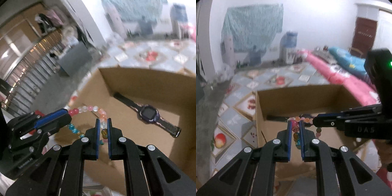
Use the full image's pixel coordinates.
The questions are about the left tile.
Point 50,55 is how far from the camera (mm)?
Roughly 1660 millimeters.

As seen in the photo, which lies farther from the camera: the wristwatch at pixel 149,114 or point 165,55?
Point 165,55.

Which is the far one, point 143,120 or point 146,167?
Point 143,120.

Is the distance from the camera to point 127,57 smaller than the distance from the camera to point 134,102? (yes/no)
No.

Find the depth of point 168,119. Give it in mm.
Roughly 161 millimeters.

